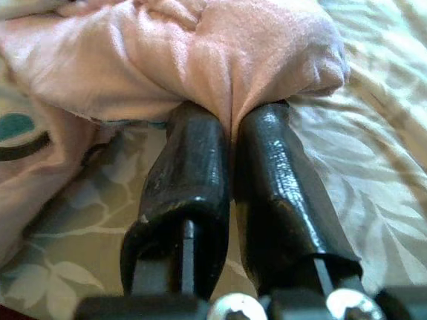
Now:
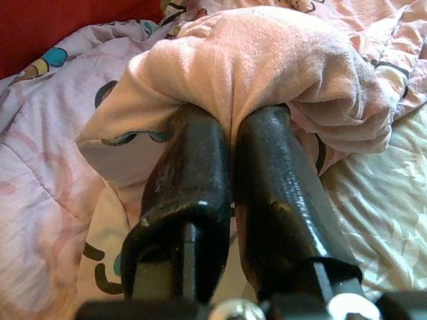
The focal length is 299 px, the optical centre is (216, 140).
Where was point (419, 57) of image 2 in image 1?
out of view
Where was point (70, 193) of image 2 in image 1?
out of view
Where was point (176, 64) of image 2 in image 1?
moved
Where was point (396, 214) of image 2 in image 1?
[358, 37]
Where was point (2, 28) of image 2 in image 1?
out of view
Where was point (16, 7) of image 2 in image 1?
out of view
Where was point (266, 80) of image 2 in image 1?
moved
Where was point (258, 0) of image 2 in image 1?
out of view
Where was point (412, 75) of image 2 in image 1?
out of view
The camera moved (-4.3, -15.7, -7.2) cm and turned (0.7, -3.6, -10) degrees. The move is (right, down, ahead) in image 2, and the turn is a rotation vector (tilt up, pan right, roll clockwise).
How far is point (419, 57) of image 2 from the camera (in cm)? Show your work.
Match in image 1: out of view, so can't triangulate
Depth by eye ≈ 45.0 cm
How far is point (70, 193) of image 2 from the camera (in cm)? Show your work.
Match in image 1: out of view, so can't triangulate
Depth by eye ≈ 34.9 cm
